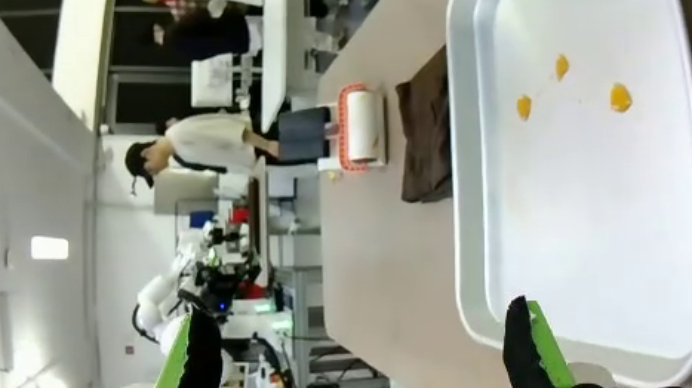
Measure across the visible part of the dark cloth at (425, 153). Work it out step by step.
Real size ≈ 16.5 cm
Endpoints: (421, 68), (428, 201)
Apparent size = √((428 - 421)² + (201 - 68)²) = 133 px
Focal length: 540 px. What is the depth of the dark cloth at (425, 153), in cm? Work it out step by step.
Depth = focal length · real size / apparent size = 540 · 16.5 / 133 = 67.0 cm
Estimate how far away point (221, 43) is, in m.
4.282
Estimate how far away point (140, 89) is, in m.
5.509
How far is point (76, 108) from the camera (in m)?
5.035
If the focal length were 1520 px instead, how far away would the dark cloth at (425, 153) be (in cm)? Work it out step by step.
Depth = focal length · real size / apparent size = 1520 · 16.5 / 133 = 188.6 cm
